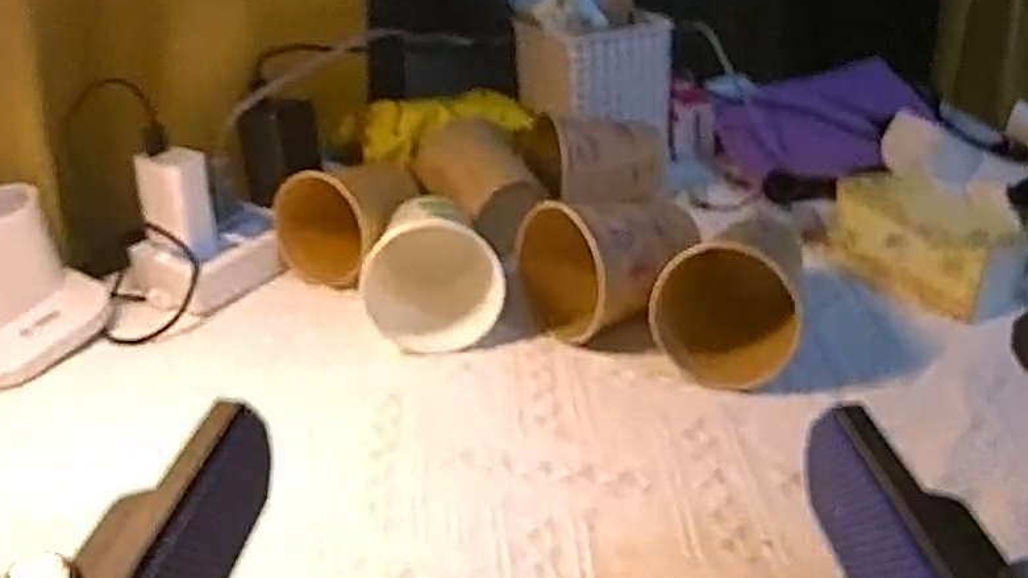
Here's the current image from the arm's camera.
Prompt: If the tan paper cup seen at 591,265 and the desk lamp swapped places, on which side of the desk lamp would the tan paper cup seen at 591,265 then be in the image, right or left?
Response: left

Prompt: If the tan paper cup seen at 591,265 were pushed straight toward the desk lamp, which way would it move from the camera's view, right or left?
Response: left

